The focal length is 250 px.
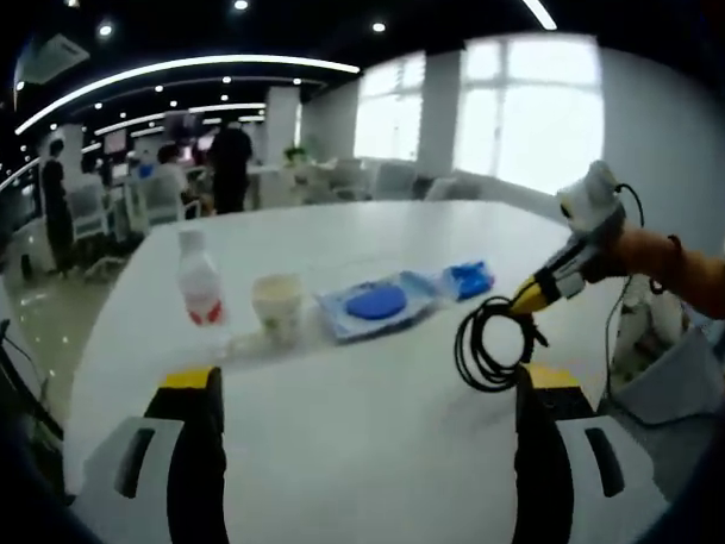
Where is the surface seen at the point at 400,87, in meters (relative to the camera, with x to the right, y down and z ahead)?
(0.561, -2.760, 3.031)

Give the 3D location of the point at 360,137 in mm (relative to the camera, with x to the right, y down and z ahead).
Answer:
(-52, -2429, 4128)

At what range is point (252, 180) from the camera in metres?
2.708

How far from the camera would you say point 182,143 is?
85.33 inches

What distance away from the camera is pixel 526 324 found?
9.71 inches

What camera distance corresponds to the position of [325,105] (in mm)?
4951

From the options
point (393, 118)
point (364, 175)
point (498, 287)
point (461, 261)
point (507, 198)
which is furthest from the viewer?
point (393, 118)

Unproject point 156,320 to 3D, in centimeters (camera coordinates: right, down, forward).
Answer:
(-35.4, 8.7, 32.2)

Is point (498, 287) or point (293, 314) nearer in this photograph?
point (293, 314)

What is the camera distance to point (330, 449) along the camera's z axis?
7.97 inches

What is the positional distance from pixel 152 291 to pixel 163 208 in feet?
6.395

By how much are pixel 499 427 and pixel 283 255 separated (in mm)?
560

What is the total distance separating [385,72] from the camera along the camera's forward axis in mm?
3192

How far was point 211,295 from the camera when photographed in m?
0.250

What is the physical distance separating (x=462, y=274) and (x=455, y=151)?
2668mm

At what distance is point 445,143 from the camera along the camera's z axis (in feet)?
8.746

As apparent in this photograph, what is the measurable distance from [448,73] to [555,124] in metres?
1.537

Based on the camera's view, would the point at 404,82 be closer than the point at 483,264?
No

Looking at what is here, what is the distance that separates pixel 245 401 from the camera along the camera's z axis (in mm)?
238

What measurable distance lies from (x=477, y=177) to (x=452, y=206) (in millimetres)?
1466

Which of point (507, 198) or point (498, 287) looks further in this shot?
point (507, 198)

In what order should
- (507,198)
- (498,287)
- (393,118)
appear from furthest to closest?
(393,118), (507,198), (498,287)

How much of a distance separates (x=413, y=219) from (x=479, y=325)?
798 millimetres
